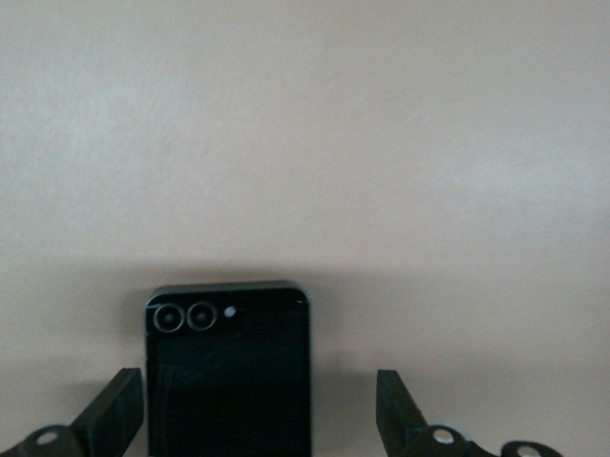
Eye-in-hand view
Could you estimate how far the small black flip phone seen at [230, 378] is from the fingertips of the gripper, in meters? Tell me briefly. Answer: My estimate: 0.019 m.
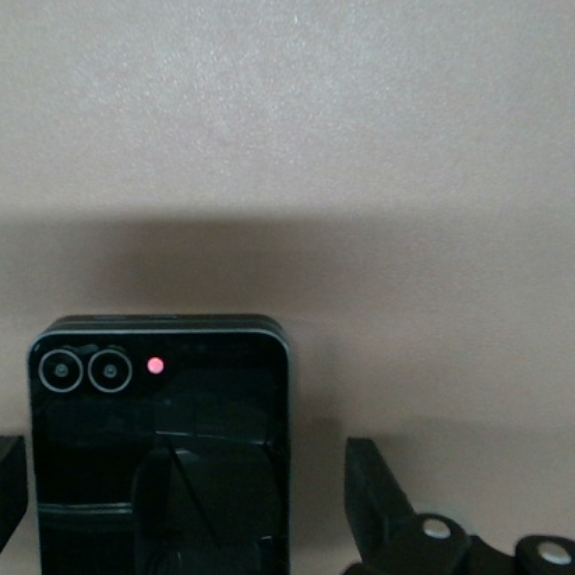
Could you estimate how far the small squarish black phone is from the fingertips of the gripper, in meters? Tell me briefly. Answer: My estimate: 0.030 m.
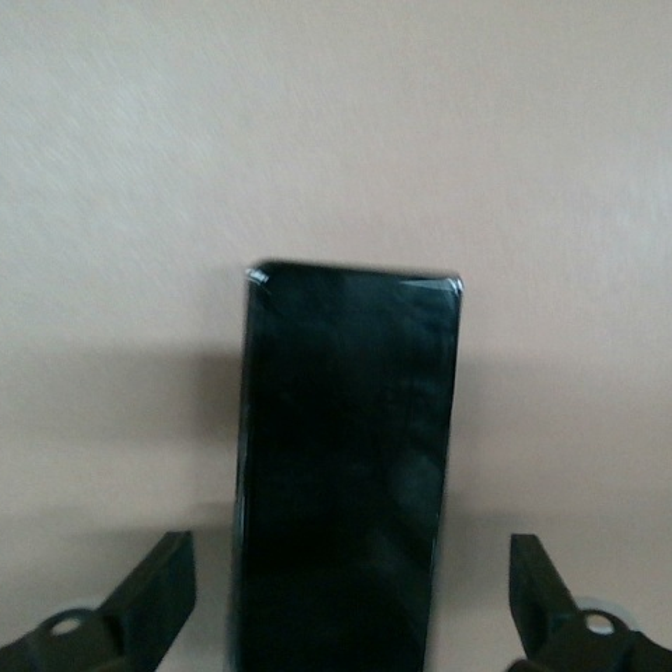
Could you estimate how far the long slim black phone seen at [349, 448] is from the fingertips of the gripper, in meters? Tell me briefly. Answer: My estimate: 0.038 m.
